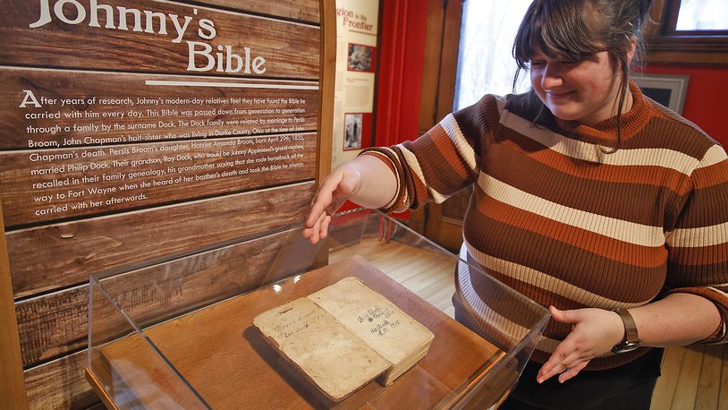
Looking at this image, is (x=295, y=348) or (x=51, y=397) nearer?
(x=295, y=348)

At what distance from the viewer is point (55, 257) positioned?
39.0 inches

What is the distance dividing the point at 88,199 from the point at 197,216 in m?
0.26

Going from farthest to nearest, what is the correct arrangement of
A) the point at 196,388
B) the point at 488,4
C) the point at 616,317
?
the point at 488,4 → the point at 616,317 → the point at 196,388

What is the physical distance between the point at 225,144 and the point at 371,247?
0.47 meters

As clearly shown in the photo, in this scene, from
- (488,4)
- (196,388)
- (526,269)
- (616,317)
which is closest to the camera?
(196,388)

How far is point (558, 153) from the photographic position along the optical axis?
1139 millimetres

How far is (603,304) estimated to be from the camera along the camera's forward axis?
41.1 inches

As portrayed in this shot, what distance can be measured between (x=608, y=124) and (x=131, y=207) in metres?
1.10

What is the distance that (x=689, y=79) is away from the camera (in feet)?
9.13

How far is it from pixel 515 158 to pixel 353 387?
0.70 m

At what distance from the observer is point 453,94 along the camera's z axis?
3.84m

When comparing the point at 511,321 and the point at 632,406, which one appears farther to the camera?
the point at 632,406

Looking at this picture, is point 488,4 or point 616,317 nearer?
point 616,317

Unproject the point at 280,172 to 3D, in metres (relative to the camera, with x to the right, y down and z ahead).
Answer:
(-0.24, -0.10, 1.40)

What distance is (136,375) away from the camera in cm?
77

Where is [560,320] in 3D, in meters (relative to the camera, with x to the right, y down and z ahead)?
(0.36, 0.21, 0.88)

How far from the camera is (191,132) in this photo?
1.16 m

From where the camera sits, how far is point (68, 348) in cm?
105

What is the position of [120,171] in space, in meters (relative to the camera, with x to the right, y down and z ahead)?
(-0.54, -0.07, 1.05)

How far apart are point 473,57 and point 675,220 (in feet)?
9.63

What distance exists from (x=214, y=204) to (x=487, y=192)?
2.29 ft

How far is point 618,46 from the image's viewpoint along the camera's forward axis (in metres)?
0.95
